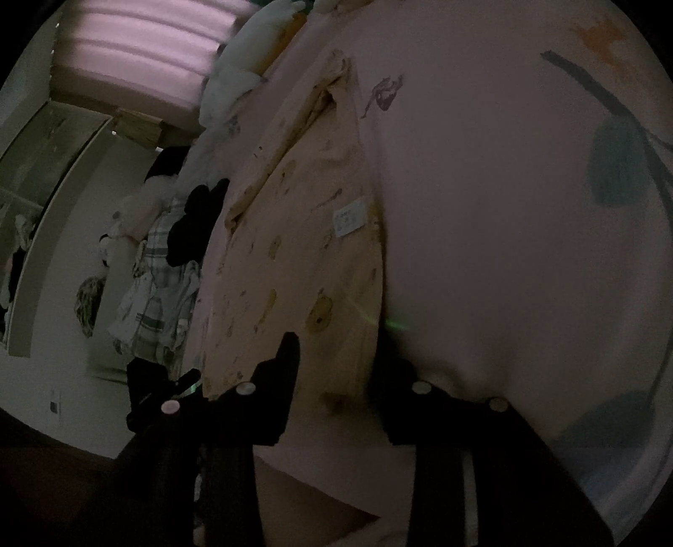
Prompt: how far away is the point at column 316, row 155 from the point at column 535, row 193
I need it in mm.
Response: 206 millimeters.

Prompt: what depth is the point at column 316, row 155 at
I need it in mm.
Response: 232 millimeters.

Prompt: Work out whether the point at column 197, row 279 or the point at column 428, row 305 is the more distant one.
Response: The point at column 197, row 279.

Prompt: Estimate the camera's range to the point at column 535, row 193. I need it in mm.
Response: 71 millimeters.

Prompt: What depth would a depth sensor at the camera report for the point at column 404, row 466? I need it in mm.
Response: 83 millimeters.

Prompt: Depth reading at the point at column 474, row 238? I need it in mm.
Response: 90 millimeters.

Prompt: How far is the point at column 549, row 391 from me, looking through this camera? I need it in mm.
Response: 54 millimeters.

